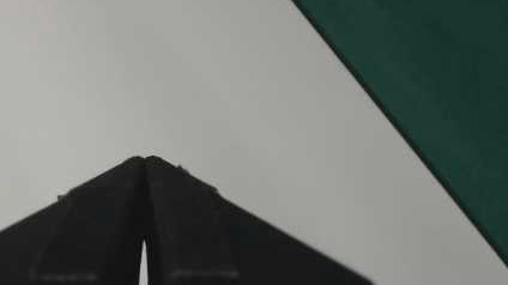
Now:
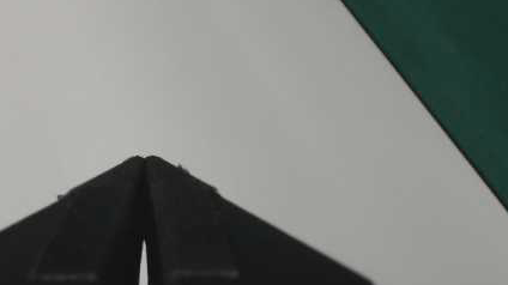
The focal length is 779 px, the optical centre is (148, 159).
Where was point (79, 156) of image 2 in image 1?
[0, 143]
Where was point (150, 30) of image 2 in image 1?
[68, 5]
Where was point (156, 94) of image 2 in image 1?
[77, 72]
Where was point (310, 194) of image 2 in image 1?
[237, 169]
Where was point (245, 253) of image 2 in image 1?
on the gripper
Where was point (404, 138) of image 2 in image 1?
[328, 105]
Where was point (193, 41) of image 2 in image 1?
[113, 14]
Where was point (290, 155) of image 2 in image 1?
[215, 129]
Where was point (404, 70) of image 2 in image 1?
[327, 34]
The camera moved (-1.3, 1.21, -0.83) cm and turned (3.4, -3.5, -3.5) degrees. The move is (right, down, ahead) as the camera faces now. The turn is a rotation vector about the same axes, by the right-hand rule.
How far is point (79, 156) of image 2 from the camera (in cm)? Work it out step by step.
Same point in image 1: (0, 143)
Lens distortion: small
Corrected for the turn = (0, 143) rotated by (-3.4, 3.5, 3.5) degrees = (49, 182)
Shift in x = 49 − 79 = -30 px
Pixels from centre = 49 − 148 = -99 px
Depth = (focal length × move right − pixels from centre × move ahead) / shift = (779 × (-1.3) − (-99) × (-0.83)) / (-30) = (-1012.7 − 82.17) / (-30) = -1094.87 / (-30) = 36.5 cm
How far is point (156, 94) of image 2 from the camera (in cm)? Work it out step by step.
Same point in image 1: (77, 72)
Lens distortion: small
Corrected for the turn = (77, 72) rotated by (-3.4, 3.5, 3.5) degrees = (129, 116)
Shift in x = 129 − 156 = -27 px
Pixels from centre = 129 − 148 = -19 px
Depth = (focal length × move right − pixels from centre × move ahead) / shift = (779 × (-1.3) − (-19) × (-0.83)) / (-27) = (-1012.7 − 15.77) / (-27) = -1028.47 / (-27) = 38.1 cm
